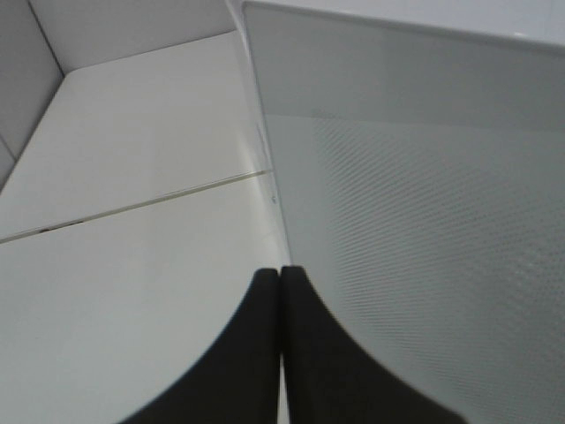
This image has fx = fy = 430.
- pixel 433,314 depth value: 8.2 inches
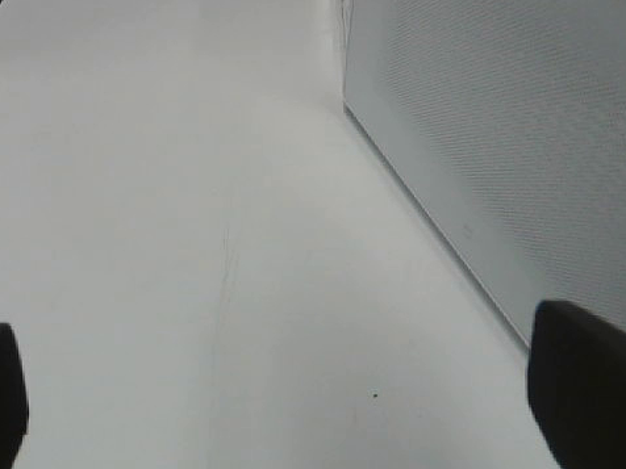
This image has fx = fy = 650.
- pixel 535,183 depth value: 13.5 inches
